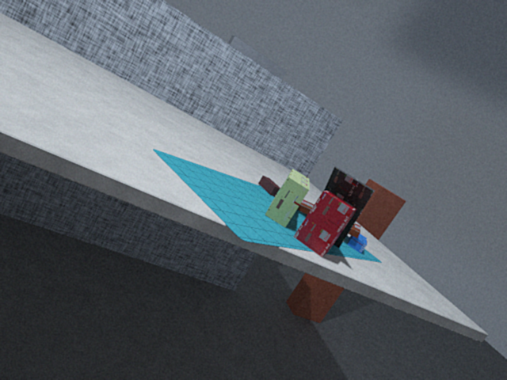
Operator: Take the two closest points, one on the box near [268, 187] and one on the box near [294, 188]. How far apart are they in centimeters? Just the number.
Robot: 3.5
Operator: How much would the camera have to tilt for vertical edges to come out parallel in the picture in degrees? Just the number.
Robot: 11
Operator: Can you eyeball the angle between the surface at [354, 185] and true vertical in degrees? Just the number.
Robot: 42
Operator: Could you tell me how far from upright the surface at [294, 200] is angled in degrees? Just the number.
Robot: 0
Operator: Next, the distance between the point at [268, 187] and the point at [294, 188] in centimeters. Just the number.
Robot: 27.4
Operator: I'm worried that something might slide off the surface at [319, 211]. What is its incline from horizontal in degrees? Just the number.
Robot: 90
